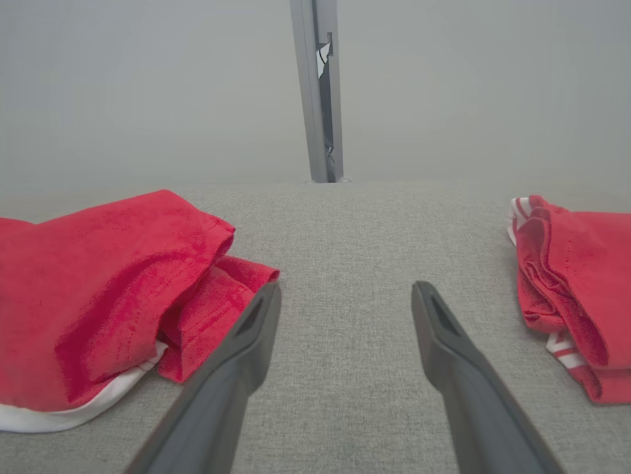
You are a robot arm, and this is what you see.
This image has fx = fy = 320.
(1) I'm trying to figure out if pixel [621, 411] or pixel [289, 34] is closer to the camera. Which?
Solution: pixel [621, 411]
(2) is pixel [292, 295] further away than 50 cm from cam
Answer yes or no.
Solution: No
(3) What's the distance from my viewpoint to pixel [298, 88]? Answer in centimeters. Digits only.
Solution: 61.2
